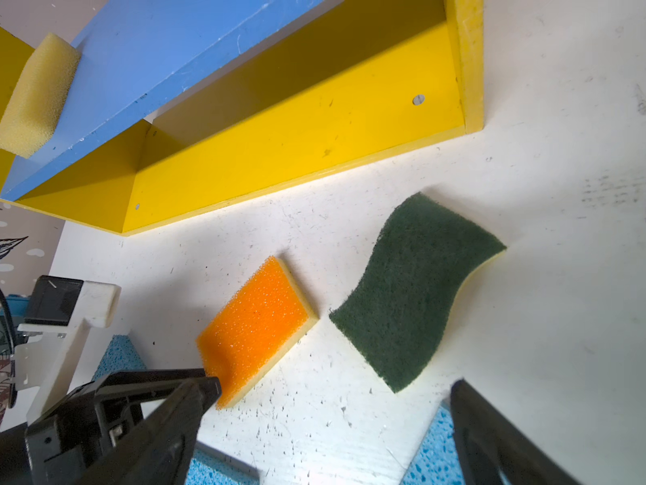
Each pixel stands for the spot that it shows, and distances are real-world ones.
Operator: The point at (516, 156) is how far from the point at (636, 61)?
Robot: About 8.4 centimetres apart.
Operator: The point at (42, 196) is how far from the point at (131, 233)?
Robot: About 10.6 centimetres apart.
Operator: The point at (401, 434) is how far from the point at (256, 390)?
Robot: About 13.0 centimetres apart.
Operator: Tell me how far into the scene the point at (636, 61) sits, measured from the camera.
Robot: Looks like 17.1 centimetres.
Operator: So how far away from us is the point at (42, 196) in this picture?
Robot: Roughly 35.5 centimetres from the viewpoint.
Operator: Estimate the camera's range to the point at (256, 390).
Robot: Looks like 24.8 centimetres.
